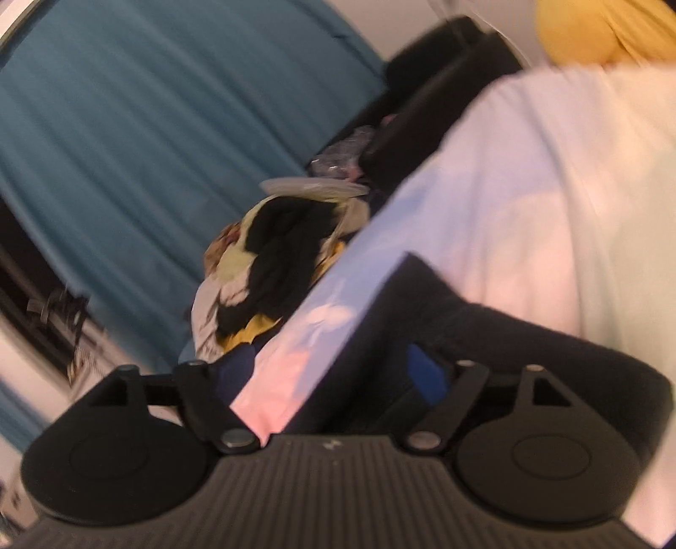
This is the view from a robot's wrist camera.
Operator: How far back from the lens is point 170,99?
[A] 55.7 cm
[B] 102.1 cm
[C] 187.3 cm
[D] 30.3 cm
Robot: [B] 102.1 cm
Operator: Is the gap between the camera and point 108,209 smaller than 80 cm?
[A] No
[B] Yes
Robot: [A] No
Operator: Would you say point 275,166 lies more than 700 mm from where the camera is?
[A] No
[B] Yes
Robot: [B] Yes
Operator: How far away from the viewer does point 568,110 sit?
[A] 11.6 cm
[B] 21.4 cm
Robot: [B] 21.4 cm
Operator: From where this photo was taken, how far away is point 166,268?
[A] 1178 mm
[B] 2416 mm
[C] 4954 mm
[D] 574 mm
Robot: [A] 1178 mm
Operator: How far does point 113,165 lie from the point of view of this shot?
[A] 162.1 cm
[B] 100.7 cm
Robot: [B] 100.7 cm
